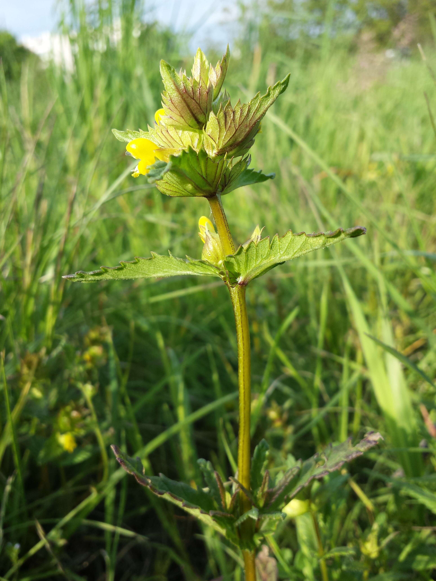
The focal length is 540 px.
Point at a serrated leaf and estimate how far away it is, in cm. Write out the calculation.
Position in the image: (147, 269)
Edges: (63, 277), (217, 269)
Size in pixels = sqrt((217 - 63)^2 + (277 - 269)^2) = 154 px
Physical size ≈ 3.1 cm
Depth = focal length * physical size / size in pixels = 540 * 3.1 / 154 = 10.9 cm
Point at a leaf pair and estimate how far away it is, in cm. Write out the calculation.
Position in the image: (231, 265)
Edges: (64, 276), (364, 232)
Size in pixels = sqrt((364 - 64)^2 + (276 - 232)^2) = 303 px
Physical size ≈ 6.1 cm
Depth = focal length * physical size / size in pixels = 540 * 6.1 / 303 = 10.9 cm
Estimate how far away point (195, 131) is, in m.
0.12
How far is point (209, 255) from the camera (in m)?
0.12
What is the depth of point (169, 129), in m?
0.11
